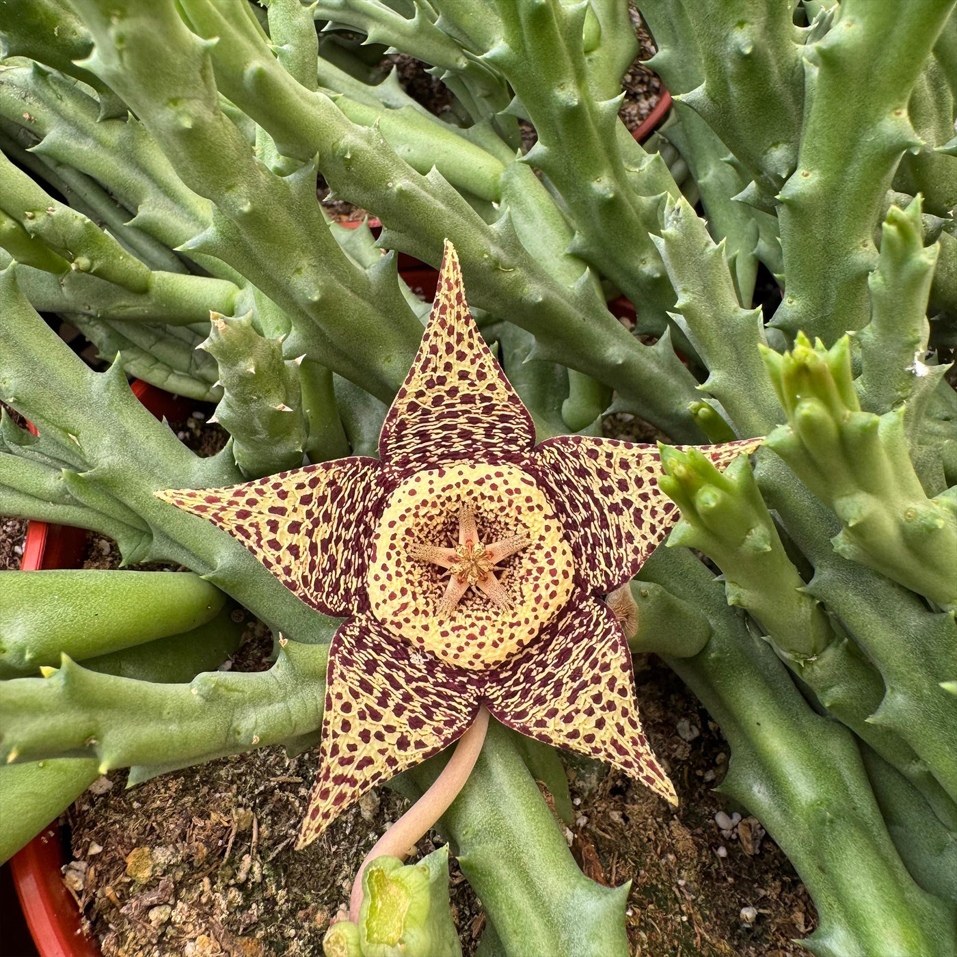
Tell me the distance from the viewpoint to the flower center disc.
about 16.5 centimeters
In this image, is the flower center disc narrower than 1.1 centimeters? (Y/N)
N
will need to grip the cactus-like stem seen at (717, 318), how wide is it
about 1.0 centimeters
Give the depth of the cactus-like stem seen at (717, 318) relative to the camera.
about 16.5 centimeters
